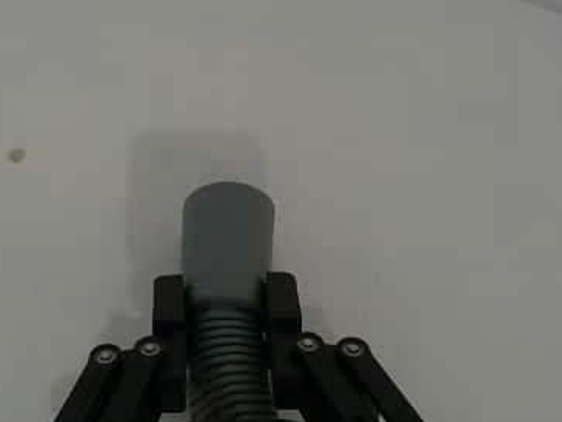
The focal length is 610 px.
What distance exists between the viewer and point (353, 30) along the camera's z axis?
0.240m

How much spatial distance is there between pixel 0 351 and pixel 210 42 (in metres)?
0.133

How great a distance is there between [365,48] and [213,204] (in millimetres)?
98

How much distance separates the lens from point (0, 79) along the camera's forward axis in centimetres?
20.8

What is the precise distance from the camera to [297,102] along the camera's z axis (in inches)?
8.63

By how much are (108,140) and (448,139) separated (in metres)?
0.118

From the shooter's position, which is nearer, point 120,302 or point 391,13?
point 120,302

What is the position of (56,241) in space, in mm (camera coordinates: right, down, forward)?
(-70, 9, 182)

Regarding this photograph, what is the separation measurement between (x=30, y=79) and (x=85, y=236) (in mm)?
68

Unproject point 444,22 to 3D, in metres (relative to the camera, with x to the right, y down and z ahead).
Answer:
(0.063, -0.074, 0.249)

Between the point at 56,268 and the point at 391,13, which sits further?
the point at 391,13

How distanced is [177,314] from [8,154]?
0.087m

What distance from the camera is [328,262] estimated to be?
0.191 m

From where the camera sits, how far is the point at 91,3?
0.231 metres

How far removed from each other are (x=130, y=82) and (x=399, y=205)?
0.103m

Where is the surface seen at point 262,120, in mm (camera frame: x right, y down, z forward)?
(-7, -31, 214)

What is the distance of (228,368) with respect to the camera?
0.508 feet

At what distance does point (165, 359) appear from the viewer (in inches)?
5.97

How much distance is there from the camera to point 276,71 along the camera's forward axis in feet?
0.738

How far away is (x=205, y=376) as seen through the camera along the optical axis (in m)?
0.154
